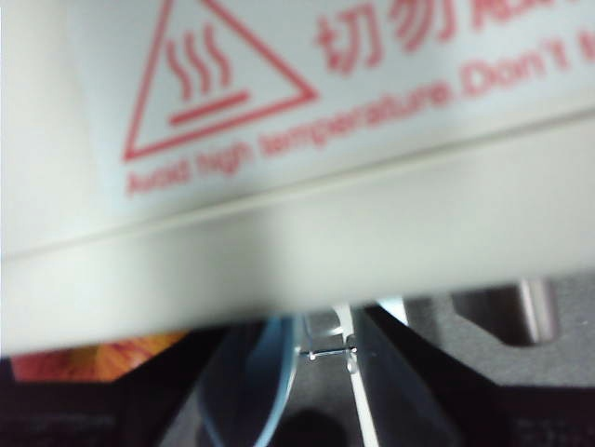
<question>Give me the depth of the apple at 83,358.
A. 4.1 centimetres
B. 7.0 centimetres
C. 12.1 centimetres
D. 20.9 centimetres</question>
<answer>C</answer>
<question>Can you tell how far the surface at 390,88 is from the camera?
A. 5.7 centimetres
B. 9.0 centimetres
C. 3.7 centimetres
D. 14.0 centimetres</question>
<answer>C</answer>
<question>What depth would a depth sensor at the camera report for the surface at 314,398?
A. 26.0 centimetres
B. 5.5 centimetres
C. 11.9 centimetres</question>
<answer>A</answer>
<question>The surface at 157,423 is less than 5 centimetres from camera, true?
A. Yes
B. No</question>
<answer>B</answer>
